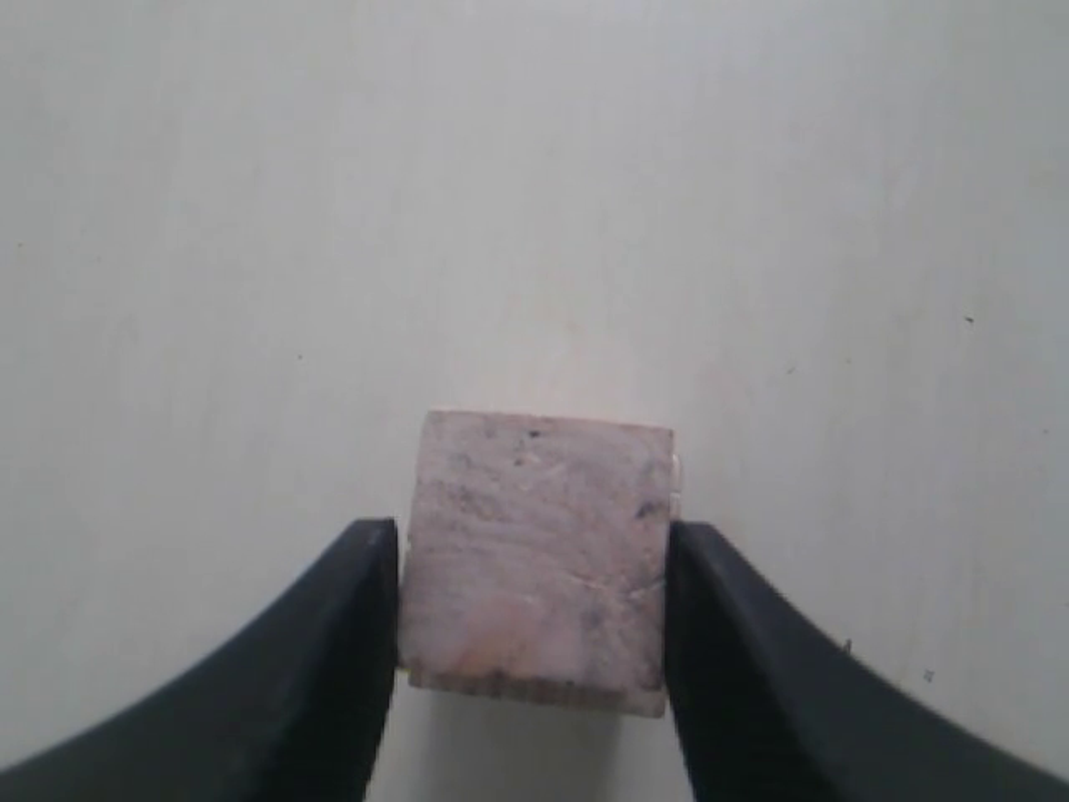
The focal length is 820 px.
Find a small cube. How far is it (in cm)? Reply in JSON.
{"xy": [531, 588], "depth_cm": 9.8}
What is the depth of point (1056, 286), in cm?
35.4
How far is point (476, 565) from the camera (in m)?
0.12
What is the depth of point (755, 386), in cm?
35.4
